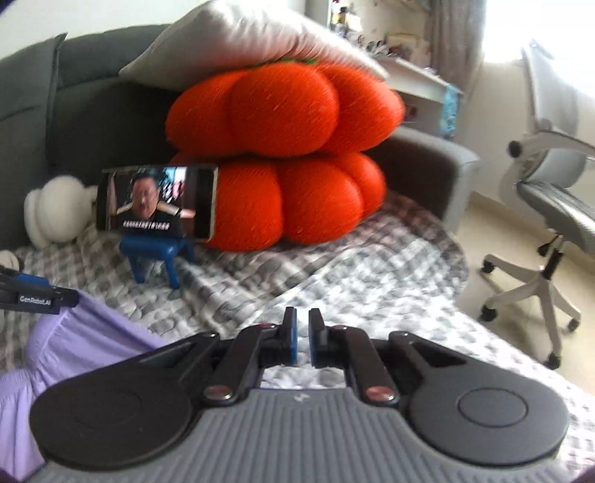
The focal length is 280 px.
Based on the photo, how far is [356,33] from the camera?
950mm

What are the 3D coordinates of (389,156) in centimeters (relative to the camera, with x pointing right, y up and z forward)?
(16.3, 16.2, 46.1)

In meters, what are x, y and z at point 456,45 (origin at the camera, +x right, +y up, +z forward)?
(0.969, 1.240, 1.149)

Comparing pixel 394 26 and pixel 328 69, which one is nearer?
pixel 328 69

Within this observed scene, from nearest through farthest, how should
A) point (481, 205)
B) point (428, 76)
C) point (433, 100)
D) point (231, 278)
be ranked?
1. point (231, 278)
2. point (428, 76)
3. point (433, 100)
4. point (481, 205)

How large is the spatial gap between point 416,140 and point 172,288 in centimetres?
44.4

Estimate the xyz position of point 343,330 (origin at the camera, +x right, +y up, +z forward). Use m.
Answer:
(0.016, -0.030, 0.094)

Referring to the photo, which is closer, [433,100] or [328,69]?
[328,69]

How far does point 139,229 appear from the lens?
271 mm

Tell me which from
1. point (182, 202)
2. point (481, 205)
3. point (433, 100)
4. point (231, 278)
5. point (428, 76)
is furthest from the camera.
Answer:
point (481, 205)

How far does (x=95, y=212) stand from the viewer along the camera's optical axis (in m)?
0.377

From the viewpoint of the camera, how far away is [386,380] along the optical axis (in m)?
0.060

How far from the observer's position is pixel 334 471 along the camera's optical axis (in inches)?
1.35

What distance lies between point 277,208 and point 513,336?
0.903m

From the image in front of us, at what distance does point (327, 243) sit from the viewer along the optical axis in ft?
1.189

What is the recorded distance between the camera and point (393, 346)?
0.079 m

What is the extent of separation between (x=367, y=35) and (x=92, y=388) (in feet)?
5.718

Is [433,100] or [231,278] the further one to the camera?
[433,100]

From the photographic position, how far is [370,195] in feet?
1.260

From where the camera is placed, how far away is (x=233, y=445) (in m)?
0.040

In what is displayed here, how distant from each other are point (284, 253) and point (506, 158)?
1.729 meters

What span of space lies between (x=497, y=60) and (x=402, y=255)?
1749 mm

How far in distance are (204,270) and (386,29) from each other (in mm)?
1756
